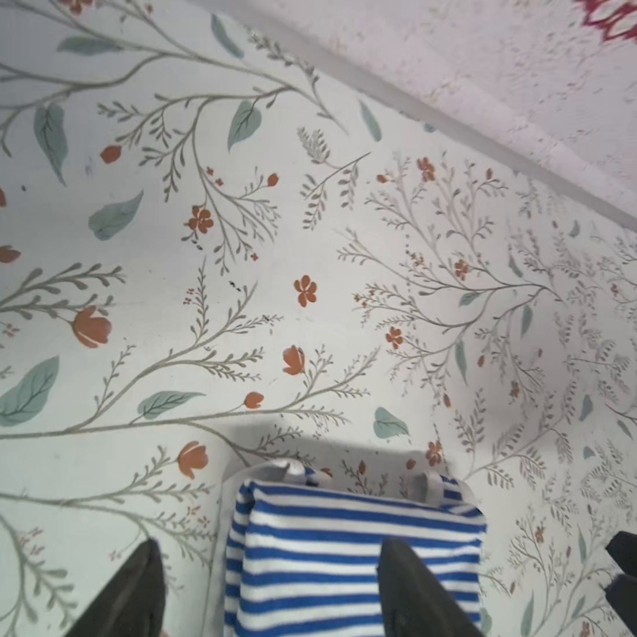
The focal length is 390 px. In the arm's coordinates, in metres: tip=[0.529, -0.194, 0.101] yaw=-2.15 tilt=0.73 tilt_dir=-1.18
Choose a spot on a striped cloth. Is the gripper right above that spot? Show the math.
Striped cloth: pixel (303, 607)
Spot straight below the gripper: (181, 481)
Offset right in the picture ≈ 0.050 m
Offset up in the picture ≈ -0.052 m
Picture right, in the arm's axes = (cos(yaw), sin(yaw)) = (cos(-2.15), sin(-2.15)) = (-0.547, -0.837)
Picture up, in the arm's axes = (-sin(yaw), cos(yaw)) = (0.837, -0.547)
Move = offset right × picture right + offset up × picture up = 0.050 × (-0.547, -0.837) + (-0.052) × (0.837, -0.547) = (-0.071, -0.013) m
New position = tip + move = (0.529, -0.194) + (-0.071, -0.013) = (0.458, -0.207) m
Length of the move = √((-0.071)² + (-0.013)²) = 0.072 m
Lined up (within 0.02 m)? 0.072 ≥ 0.02, so no
